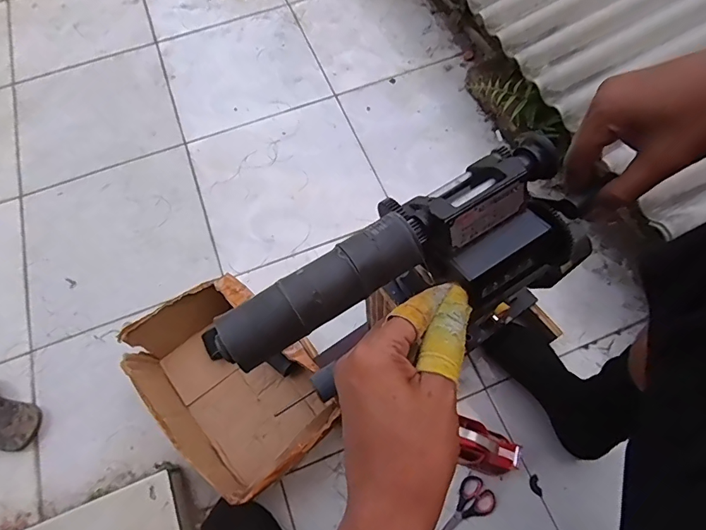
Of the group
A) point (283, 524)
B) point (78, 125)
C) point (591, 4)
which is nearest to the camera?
point (283, 524)

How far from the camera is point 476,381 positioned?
0.81 meters

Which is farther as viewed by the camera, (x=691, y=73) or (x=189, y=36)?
(x=189, y=36)

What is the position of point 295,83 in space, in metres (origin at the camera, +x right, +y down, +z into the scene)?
(-0.149, -0.472, 1.110)

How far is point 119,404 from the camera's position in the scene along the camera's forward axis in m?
0.81

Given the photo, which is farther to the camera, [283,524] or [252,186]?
[252,186]

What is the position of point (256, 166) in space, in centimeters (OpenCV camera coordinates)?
(-22.6, -23.2, 100.6)

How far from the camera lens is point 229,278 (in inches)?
30.14

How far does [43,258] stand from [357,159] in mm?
723

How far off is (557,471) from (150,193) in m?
1.00

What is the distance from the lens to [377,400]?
0.25m

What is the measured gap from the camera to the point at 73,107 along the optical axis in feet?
3.59

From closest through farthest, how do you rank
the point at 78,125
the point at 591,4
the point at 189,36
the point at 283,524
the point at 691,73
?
the point at 691,73 → the point at 283,524 → the point at 591,4 → the point at 78,125 → the point at 189,36

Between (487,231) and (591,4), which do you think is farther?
(591,4)

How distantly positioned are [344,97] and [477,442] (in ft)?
2.78

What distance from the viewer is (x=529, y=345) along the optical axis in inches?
31.52

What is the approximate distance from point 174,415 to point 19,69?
107.7cm

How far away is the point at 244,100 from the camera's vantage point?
3.600 feet

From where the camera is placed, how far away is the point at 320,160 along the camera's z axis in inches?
39.59

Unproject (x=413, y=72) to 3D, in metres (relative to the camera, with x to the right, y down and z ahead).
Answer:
(0.157, -0.503, 1.115)

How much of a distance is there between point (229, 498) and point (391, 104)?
919mm

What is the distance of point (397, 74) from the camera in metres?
1.11

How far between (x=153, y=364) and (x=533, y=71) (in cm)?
93.2
